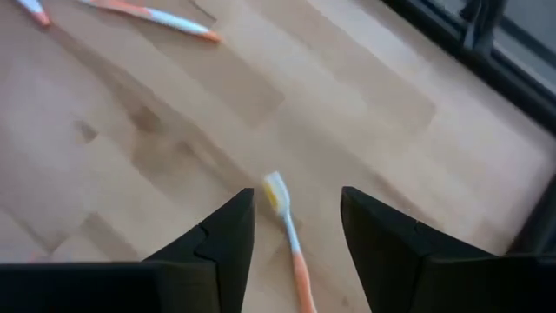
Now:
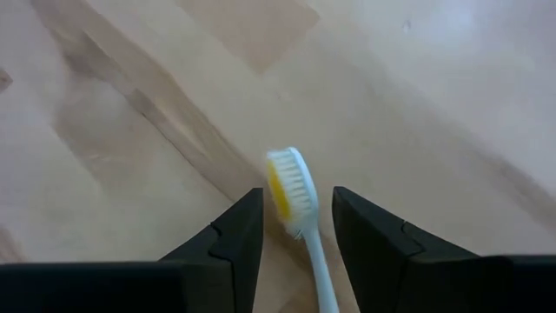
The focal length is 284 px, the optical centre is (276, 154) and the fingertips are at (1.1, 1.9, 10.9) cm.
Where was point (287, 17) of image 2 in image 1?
[266, 97]
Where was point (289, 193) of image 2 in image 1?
[276, 194]
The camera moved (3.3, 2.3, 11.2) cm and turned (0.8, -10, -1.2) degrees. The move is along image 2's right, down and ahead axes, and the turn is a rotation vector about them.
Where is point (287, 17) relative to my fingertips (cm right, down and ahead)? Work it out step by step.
In image 1: (266, 97)
Lens distortion: small
Corrected for the turn = (266, 97) rotated by (-0.8, 10, 1.2) degrees = (317, 101)
Shift in y = 101 - 17 = 84 px
Pixels from centre = 101 - 154 = -53 px
Depth = (focal length * move down - pixels from centre * move ahead) / shift = (284 * 2.3 - (-53) * 11.2) / 84 = (653.2 - (-593.6)) / 84 = 1246.8 / 84 = 14.8 cm
Right of the camera = (x - centre x) * depth / focal length = (287 - 276) * 14.8 / 284 = 0.6 cm
Down from the camera = (y - centre y) * depth / focal length = (17 - 154) * 14.8 / 284 = -7.1 cm
Offset = (right, down, depth) - fingertips = (0.6, -7.1, 14.8) - (1.1, 1.9, 10.9) = (-0.5, -9.0, 3.9) cm
Between the fingers? no
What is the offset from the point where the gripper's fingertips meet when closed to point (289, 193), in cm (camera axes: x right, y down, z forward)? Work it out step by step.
In image 1: (276, 194)
Lens distortion: small
Corrected for the turn = (276, 194) rotated by (-0.8, 10, 1.2) degrees = (325, 199)
Shift in x = 325 - 289 = 36 px
Pixels from centre = 325 - 276 = 49 px
Depth = (focal length * move right - pixels from centre * move ahead) / shift = (284 * 3.3 - 49 * 11.2) / 36 = (937.2 - 548.8) / 36 = 388.4 / 36 = 10.8 cm
Right of the camera = (x - centre x) * depth / focal length = (289 - 276) * 10.8 / 284 = 0.5 cm
Down from the camera = (y - centre y) * depth / focal length = (193 - 154) * 10.8 / 284 = 1.5 cm
Offset = (right, down, depth) - fingertips = (0.5, 1.5, 10.8) - (1.1, 1.9, 10.9) = (-0.6, -0.4, -0.1) cm
Between the fingers? yes
